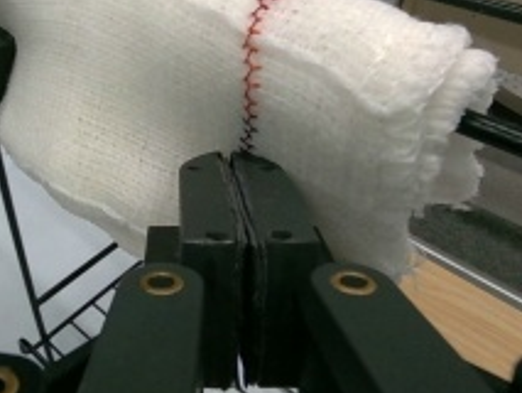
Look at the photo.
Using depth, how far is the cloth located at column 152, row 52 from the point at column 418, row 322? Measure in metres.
0.083
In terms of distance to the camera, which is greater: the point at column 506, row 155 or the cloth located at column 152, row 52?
point at column 506, row 155
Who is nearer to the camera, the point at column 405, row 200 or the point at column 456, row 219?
point at column 405, row 200
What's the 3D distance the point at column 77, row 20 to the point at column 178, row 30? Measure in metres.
0.030
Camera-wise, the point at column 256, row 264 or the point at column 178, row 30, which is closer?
point at column 256, row 264
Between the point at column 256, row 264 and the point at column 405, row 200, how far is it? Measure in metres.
0.041
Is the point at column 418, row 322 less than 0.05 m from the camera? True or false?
False.
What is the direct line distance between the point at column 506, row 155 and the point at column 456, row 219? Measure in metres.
0.340
